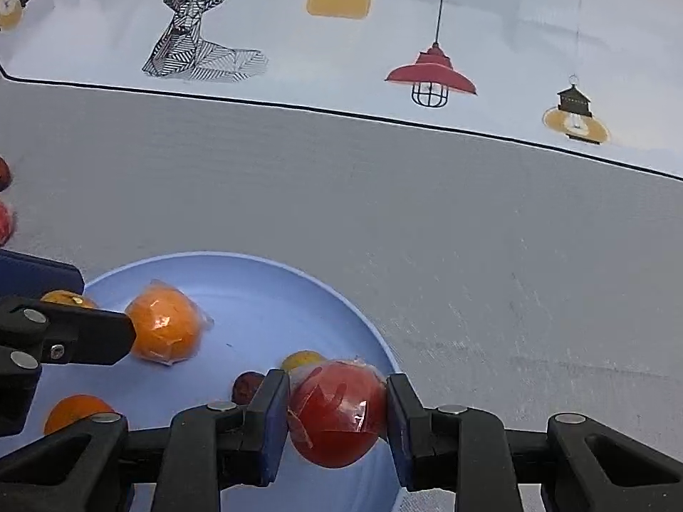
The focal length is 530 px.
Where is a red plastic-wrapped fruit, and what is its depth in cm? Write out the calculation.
Position in the image: (337, 411)
Edges: (337, 361), (337, 467)
Apparent size = 467 − 361 = 106 px
Real size ≈ 2.8 cm
Distance = focal length × real size ÷ apparent size = 530 × 2.8 ÷ 106 = 14.0 cm
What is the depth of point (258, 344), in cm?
27.0
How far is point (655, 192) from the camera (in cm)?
38.4
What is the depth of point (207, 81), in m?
0.455
